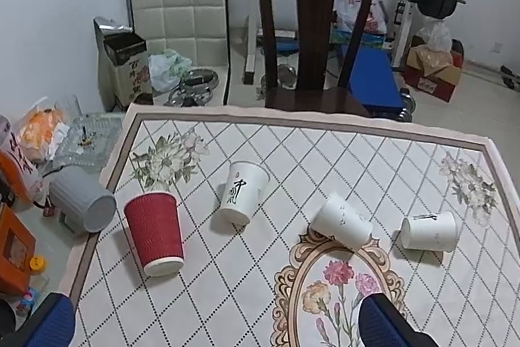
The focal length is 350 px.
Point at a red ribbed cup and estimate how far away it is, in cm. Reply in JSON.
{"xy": [155, 235], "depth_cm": 49.6}
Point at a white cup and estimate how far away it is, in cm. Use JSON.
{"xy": [341, 222], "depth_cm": 50.2}
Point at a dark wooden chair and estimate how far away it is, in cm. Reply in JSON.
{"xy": [310, 38], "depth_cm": 116.1}
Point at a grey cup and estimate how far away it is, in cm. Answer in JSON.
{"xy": [83, 201], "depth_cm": 53.0}
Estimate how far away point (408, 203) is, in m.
0.581
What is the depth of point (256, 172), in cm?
56.1
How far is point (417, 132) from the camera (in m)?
0.694
